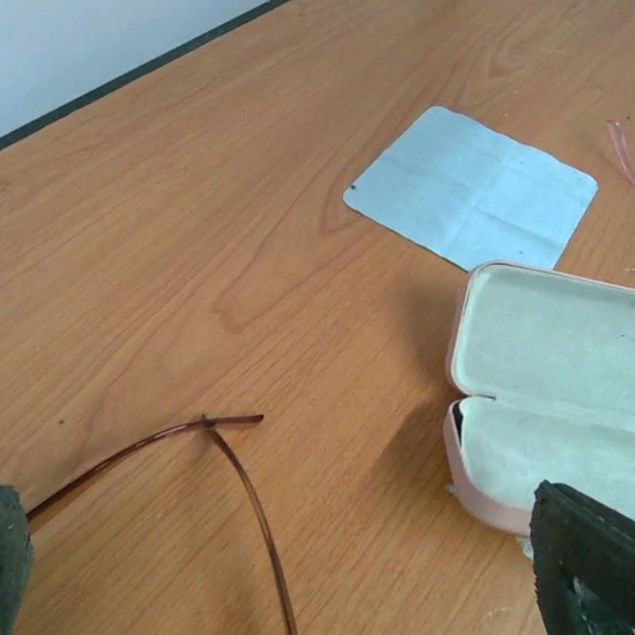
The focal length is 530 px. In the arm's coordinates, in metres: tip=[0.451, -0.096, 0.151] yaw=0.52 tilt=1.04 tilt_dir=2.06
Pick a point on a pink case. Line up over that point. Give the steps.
Pink case: at (495, 512)
Where the gripper would land: (255, 613)
Gap right in the image ≈ 0.092 m
Gap up in the image ≈ 0.032 m
Image right, in the arm's axes = (cos(yaw), sin(yaw)) = (cos(0.52), sin(0.52)) = (0.868, 0.497)
Image up, in the arm's axes = (-sin(yaw), cos(yaw)) = (-0.497, 0.868)
Move = gap right × image right + gap up × image up = 0.092 × (0.868, 0.497) + 0.032 × (-0.497, 0.868) = (0.064, 0.074) m
New position = tip + move = (0.451, -0.096) + (0.064, 0.074) = (0.515, -0.022) m
Length of the move = √(0.064² + 0.074²) = 0.098 m
Lined up to begin with (within 0.02 m)? 0.098 ≥ 0.02, so no
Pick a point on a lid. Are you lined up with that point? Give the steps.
Lid: at (569, 341)
Where the gripper would land: (255, 613)
Gap right in the image ≈ 0.154 m
Gap up in the image ≈ 0.119 m
Image right, in the arm's axes = (cos(yaw), sin(yaw)) = (cos(0.52), sin(0.52)) = (0.868, 0.497)
Image up, in the arm's axes = (-sin(yaw), cos(yaw)) = (-0.497, 0.868)
Move = gap right × image right + gap up × image up = 0.154 × (0.868, 0.497) + 0.119 × (-0.497, 0.868) = (0.075, 0.180) m
New position = tip + move = (0.451, -0.096) + (0.075, 0.180) = (0.526, 0.084) m
Length of the move = √(0.075² + 0.180²) = 0.195 m
Lined up (within 0.02 m)? 0.195 ≥ 0.02, so no
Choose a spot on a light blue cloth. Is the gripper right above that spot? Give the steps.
Light blue cloth: at (468, 192)
Where the gripper would land: (255, 613)
Gap right in the image ≈ 0.137 m
Gap up in the image ≈ 0.252 m
Image right, in the arm's axes = (cos(yaw), sin(yaw)) = (cos(0.52), sin(0.52)) = (0.868, 0.497)
Image up, in the arm's axes = (-sin(yaw), cos(yaw)) = (-0.497, 0.868)
Move = gap right × image right + gap up × image up = 0.137 × (0.868, 0.497) + 0.252 × (-0.497, 0.868) = (-0.006, 0.287) m
New position = tip + move = (0.451, -0.096) + (-0.006, 0.287) = (0.445, 0.191) m
Length of the move = √((-0.006)² + 0.287²) = 0.287 m
Lined up (within 0.02 m)? 0.287 ≥ 0.02, so no
